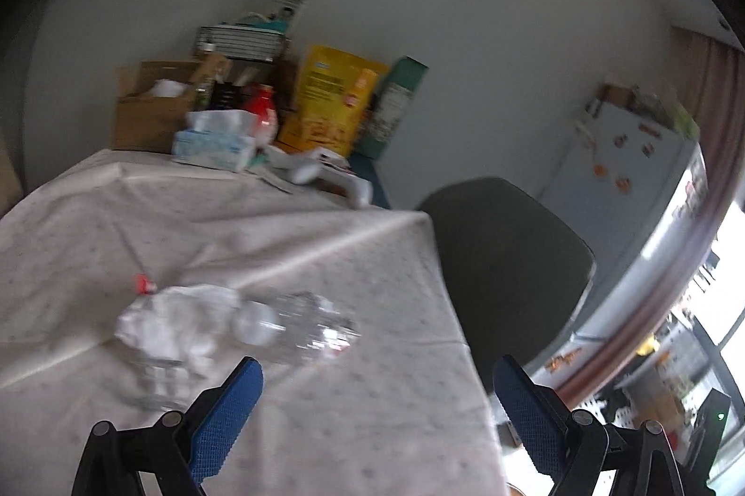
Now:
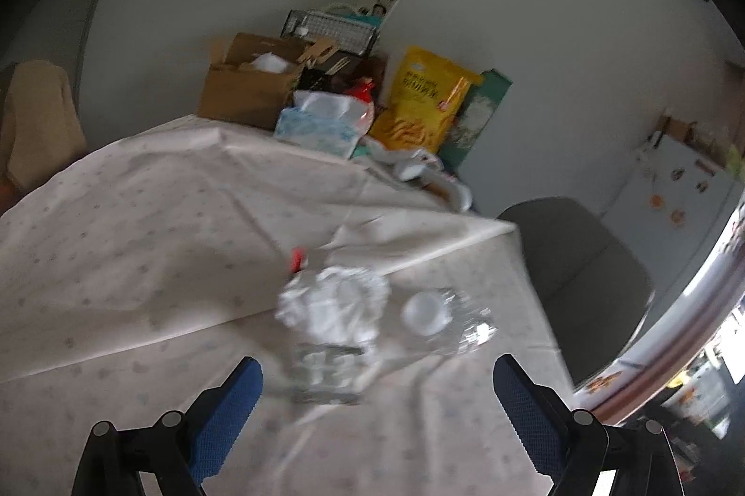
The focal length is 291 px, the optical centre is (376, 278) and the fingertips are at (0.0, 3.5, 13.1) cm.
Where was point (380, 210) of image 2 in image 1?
[256, 219]
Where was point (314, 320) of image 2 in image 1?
[146, 339]
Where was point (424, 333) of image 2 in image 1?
[254, 343]
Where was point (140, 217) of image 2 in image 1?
[50, 259]
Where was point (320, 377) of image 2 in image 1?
[164, 388]
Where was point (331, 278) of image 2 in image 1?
[170, 297]
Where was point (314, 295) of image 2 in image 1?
[148, 316]
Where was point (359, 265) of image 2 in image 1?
[210, 280]
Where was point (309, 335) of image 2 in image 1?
[144, 352]
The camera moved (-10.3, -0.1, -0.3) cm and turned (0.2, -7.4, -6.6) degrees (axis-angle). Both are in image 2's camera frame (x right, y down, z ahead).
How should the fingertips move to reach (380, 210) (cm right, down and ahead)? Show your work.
Match in image 1: (256, 219)
Lens distortion: too large to triangulate
Depth by eye ≈ 34.4 cm
Right of the camera ≈ 0.5 cm
Down from the camera ≈ -8.2 cm
From the fingertips = (right, down, depth) − fingertips = (0.5, -8.2, 34.4) − (0.0, 3.5, 13.1) = (0.5, -11.7, 21.3) cm
Between the fingers? no
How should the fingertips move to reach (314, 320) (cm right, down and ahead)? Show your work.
Match in image 1: (146, 339)
Lens distortion: too large to triangulate
Depth by eye ≈ 17.2 cm
Right of the camera = (x − centre x) × depth / focal length = (314 − 376) × 17.2 / 291 = -3.7 cm
Down from the camera = (y − centre y) × depth / focal length = (320 − 278) × 17.2 / 291 = 2.5 cm
From the fingertips = (right, down, depth) − fingertips = (-3.7, 2.5, 17.2) − (0.0, 3.5, 13.1) = (-3.7, -1.0, 4.1) cm
Between the fingers? no
